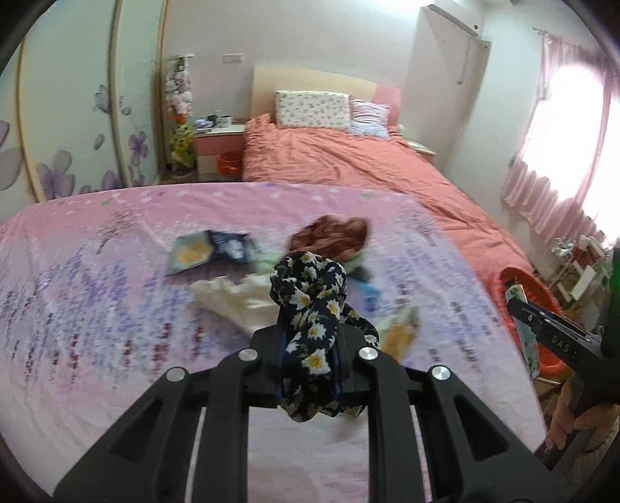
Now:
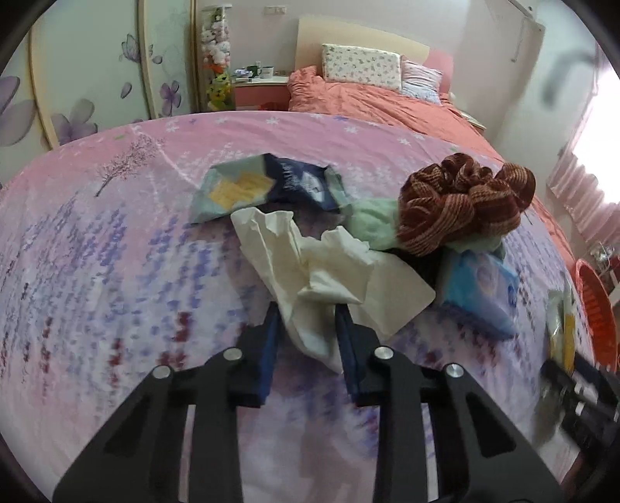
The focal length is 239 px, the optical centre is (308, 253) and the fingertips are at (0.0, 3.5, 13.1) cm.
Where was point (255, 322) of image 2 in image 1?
[206, 326]
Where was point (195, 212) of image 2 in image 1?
[170, 267]
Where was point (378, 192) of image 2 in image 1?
[283, 245]
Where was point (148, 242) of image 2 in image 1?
[142, 285]
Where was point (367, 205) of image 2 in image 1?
[267, 257]
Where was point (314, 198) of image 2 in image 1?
[235, 257]
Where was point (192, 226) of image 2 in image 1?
[168, 276]
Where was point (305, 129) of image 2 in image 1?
[241, 198]
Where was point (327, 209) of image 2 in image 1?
[243, 262]
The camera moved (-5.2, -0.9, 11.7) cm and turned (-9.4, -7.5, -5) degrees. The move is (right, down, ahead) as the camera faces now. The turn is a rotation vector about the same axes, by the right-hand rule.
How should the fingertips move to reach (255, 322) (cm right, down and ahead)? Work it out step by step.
Match in image 1: (206, 326)
Lens distortion: too large to triangulate
Depth ≈ 12.5 cm
Right of the camera ≈ -2.9 cm
Down from the camera ≈ 3.8 cm
Offset = (right, down, depth) − fingertips = (-2.9, 3.8, 12.5) − (0.0, 3.5, 13.1) = (-2.9, 0.3, -0.6) cm
Is that point where the fingertips would close? maybe
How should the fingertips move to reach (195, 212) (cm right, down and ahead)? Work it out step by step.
Match in image 1: (170, 267)
Lens distortion: too large to triangulate
Depth ≈ 16.0 cm
Right of the camera ≈ -8.3 cm
Down from the camera ≈ -3.0 cm
Offset = (right, down, depth) − fingertips = (-8.3, -3.0, 16.0) − (0.0, 3.5, 13.1) = (-8.3, -6.5, 2.9) cm
Is that point where the fingertips would close? no
